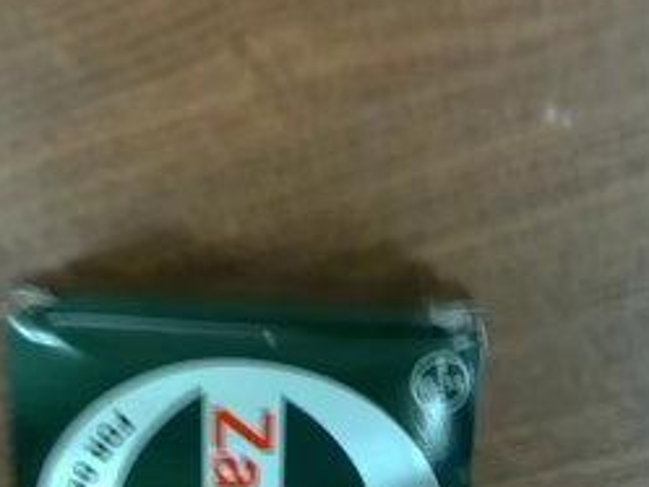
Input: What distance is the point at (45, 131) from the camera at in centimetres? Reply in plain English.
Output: Relative to the camera, the point at (45, 131) sits at a depth of 12.6 cm.
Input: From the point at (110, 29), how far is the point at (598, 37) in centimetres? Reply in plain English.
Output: Measured in 3D, the distance from the point at (110, 29) to the point at (598, 37) is 7.2 cm.
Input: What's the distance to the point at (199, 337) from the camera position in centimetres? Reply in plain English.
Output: The z-distance from the camera to the point at (199, 337) is 11.0 cm.
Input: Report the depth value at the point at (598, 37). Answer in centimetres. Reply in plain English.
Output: The depth of the point at (598, 37) is 12.8 cm.
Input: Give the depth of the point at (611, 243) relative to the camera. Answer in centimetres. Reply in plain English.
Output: The point at (611, 243) appears at a camera distance of 13.3 cm.
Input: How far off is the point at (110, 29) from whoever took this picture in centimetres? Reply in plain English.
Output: The point at (110, 29) appears at a camera distance of 12.4 cm.
